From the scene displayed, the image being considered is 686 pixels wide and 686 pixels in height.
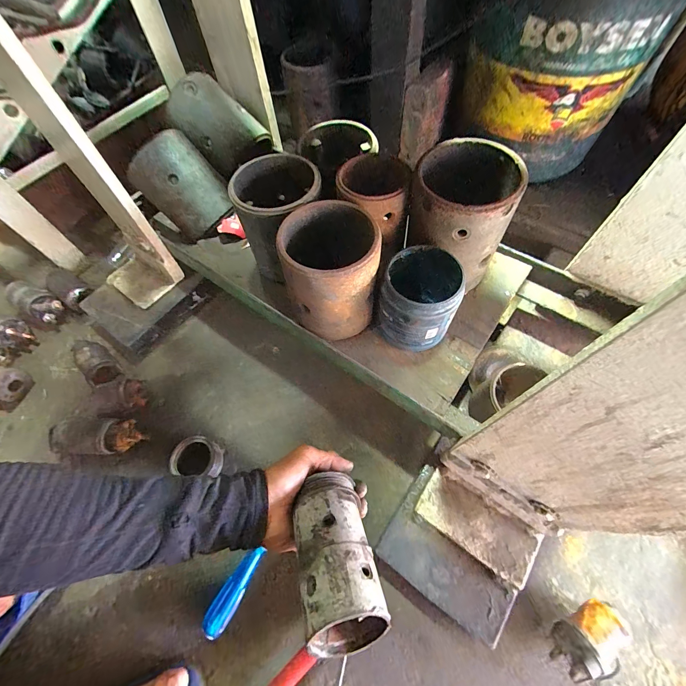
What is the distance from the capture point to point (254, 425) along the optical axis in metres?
0.51

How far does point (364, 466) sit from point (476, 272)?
0.31 metres

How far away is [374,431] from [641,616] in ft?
1.23

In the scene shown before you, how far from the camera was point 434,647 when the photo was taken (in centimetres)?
37.7

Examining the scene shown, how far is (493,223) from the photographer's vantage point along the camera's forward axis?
339mm

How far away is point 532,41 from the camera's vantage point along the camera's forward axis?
0.46m

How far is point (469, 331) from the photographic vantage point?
1.408 feet

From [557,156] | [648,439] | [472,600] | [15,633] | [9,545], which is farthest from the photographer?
[557,156]

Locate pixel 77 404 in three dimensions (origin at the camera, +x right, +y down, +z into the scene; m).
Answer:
(-0.450, 0.105, 0.551)

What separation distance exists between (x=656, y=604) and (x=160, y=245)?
2.720 feet

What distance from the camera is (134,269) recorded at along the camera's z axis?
23.94 inches

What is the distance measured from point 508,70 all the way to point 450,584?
2.386 ft

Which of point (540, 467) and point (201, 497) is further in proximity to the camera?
point (201, 497)

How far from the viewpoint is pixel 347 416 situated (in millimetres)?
510

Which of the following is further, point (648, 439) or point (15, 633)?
point (15, 633)

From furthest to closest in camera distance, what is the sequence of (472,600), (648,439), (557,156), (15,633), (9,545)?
(557,156) → (15,633) → (472,600) → (9,545) → (648,439)

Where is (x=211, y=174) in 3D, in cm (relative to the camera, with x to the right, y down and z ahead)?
(-20.9, -26.8, 51.7)

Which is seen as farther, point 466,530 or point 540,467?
point 466,530

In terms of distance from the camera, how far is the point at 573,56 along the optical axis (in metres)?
0.45

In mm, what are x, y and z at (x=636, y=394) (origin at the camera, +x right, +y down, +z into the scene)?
(136, 24, 151)

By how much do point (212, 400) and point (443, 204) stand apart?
444 mm

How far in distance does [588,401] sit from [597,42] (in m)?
0.55

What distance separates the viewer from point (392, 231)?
1.310 ft
